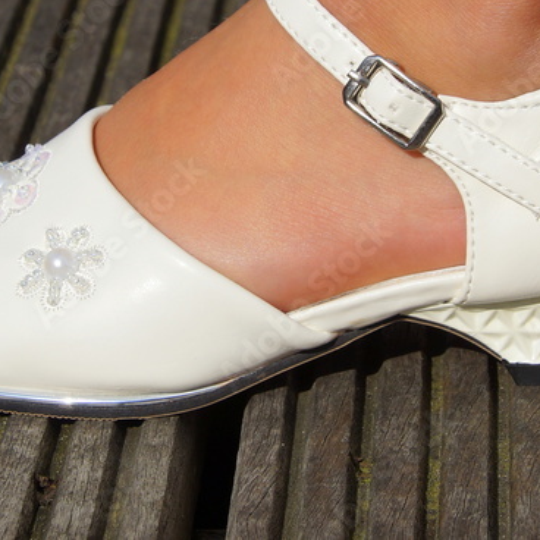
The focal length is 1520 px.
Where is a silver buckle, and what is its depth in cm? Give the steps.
Pixel: (402, 79)
Endpoints: (354, 71), (429, 134)
Span in the image = √((429 − 354)² + (134 − 71)²) = 98 px
Physical span ≈ 2.1 cm
Depth = focal length × physical span ÷ span in the image = 1520 × 2.1 ÷ 98 = 32.6 cm
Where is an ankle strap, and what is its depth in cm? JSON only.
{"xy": [410, 101], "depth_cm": 32.4}
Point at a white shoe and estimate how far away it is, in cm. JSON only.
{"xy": [203, 335], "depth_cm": 34.0}
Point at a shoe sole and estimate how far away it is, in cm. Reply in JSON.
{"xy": [207, 392], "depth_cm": 34.9}
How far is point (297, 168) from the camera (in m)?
0.34
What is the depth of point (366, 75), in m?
0.33
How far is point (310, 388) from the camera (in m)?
0.36
